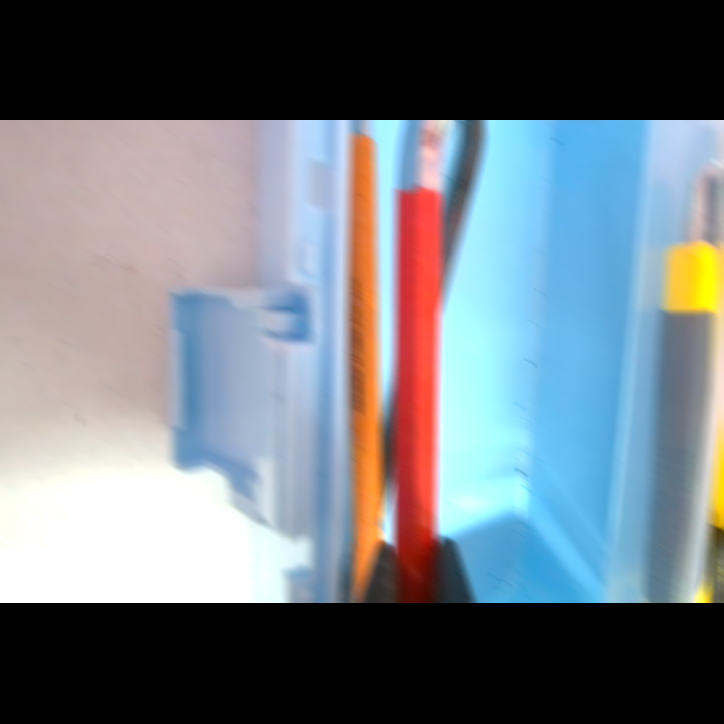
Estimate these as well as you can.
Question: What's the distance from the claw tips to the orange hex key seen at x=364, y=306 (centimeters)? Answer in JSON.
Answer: {"value_cm": 7.7}

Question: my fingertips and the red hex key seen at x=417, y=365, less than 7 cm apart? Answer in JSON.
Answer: {"value": true}

